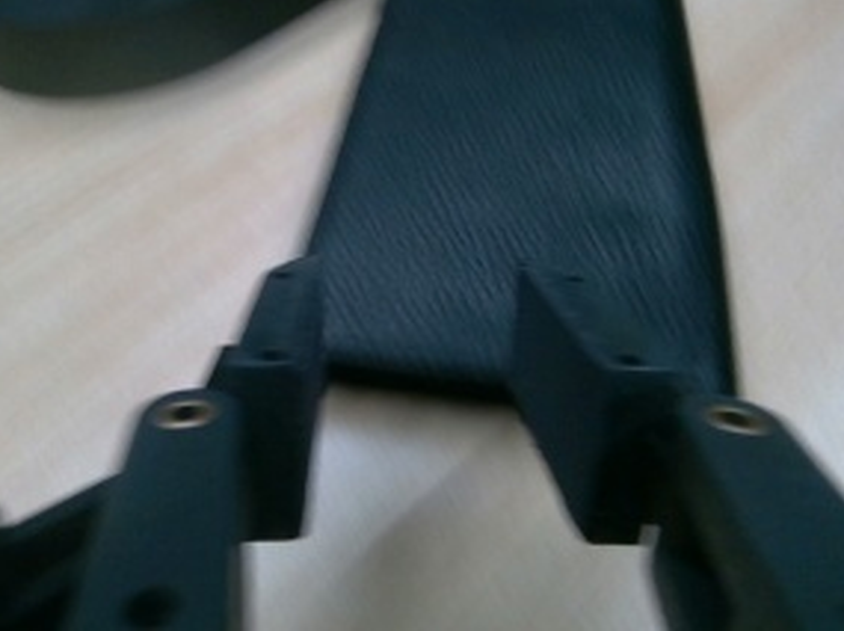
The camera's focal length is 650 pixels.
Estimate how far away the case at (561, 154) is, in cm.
17.5
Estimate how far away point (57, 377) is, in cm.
16.0
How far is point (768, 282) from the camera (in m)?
0.156
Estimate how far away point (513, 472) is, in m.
0.136
